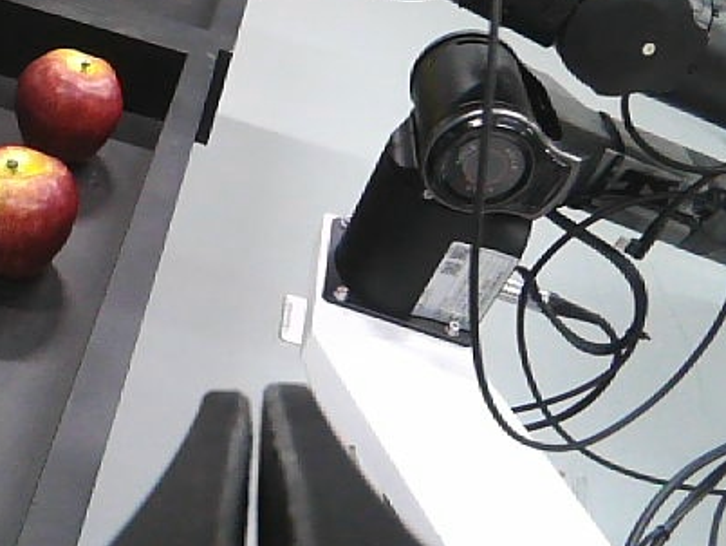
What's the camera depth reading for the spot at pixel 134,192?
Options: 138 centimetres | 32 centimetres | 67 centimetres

67 centimetres

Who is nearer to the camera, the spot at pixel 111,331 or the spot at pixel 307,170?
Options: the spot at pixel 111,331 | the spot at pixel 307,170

the spot at pixel 111,331

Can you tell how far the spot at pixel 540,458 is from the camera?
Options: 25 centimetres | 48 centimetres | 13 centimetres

48 centimetres

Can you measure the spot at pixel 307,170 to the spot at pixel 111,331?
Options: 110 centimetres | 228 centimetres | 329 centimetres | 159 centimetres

159 centimetres

